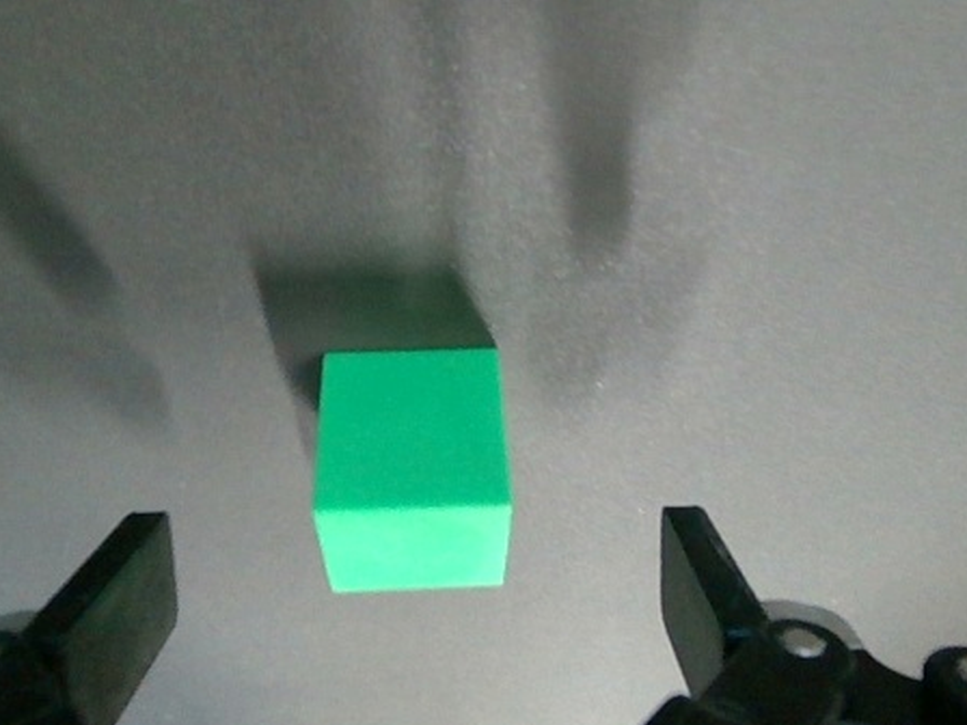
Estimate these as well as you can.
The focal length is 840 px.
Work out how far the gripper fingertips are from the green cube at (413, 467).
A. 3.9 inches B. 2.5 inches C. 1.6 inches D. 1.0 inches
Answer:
D
